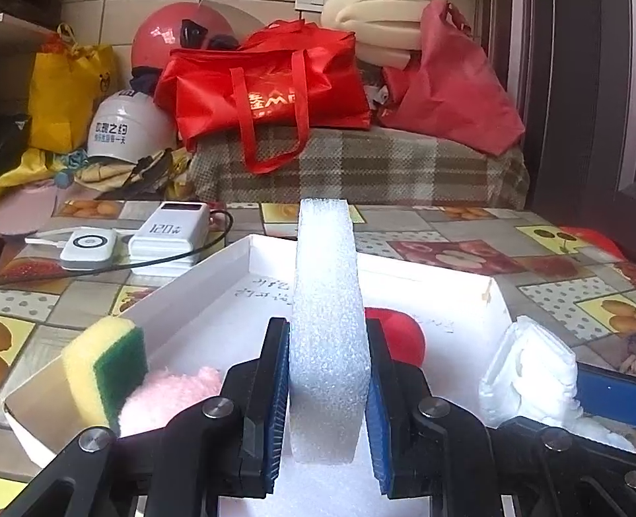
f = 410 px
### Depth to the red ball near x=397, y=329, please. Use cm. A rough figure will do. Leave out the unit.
25

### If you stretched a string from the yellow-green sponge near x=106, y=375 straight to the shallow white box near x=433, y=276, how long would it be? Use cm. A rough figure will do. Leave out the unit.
29

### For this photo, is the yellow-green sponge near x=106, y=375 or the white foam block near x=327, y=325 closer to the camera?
white foam block

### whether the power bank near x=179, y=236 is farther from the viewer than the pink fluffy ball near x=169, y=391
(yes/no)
yes

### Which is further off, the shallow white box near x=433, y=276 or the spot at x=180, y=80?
spot at x=180, y=80

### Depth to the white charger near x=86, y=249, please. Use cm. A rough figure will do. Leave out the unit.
39

